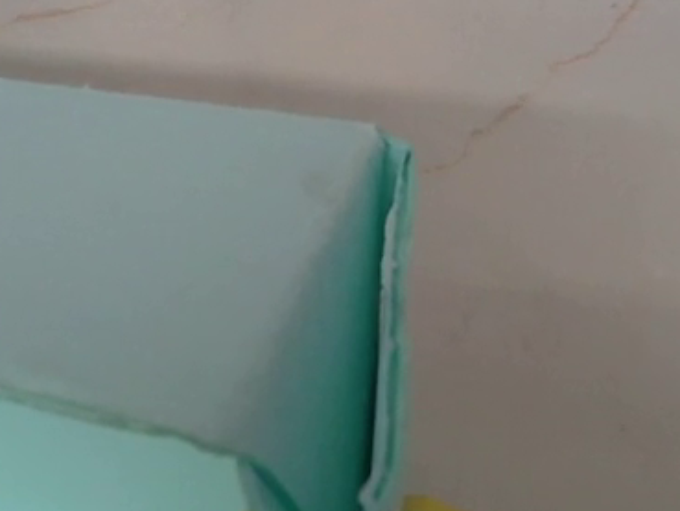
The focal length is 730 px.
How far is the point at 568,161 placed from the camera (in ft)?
0.56

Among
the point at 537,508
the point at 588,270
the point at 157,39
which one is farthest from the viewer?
the point at 157,39

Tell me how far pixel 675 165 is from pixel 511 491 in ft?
0.28

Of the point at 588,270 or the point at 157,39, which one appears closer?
the point at 588,270

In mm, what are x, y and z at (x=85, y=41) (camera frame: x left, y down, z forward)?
(71, -60, 206)

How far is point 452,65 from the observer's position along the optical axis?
0.19 m

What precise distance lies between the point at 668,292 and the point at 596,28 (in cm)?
7.4

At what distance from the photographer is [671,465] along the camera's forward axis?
0.14 meters

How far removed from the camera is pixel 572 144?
172mm

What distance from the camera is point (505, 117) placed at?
178mm

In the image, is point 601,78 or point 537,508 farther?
point 601,78

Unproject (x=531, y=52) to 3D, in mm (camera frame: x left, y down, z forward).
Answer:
(-49, -52, 186)

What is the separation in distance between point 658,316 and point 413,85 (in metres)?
0.08

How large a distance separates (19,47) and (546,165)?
15.0cm

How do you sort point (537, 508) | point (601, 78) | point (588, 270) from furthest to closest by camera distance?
point (601, 78) → point (588, 270) → point (537, 508)

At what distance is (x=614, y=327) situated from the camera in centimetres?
15.1

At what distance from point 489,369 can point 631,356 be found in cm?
2.9

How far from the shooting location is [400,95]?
18.5cm

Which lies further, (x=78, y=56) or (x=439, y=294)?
(x=78, y=56)

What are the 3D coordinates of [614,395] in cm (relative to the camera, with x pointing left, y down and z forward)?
(-5.6, 2.8, 14.5)

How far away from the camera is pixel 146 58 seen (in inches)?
7.89

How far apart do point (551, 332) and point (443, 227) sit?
0.03 meters

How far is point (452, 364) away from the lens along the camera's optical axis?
152 mm
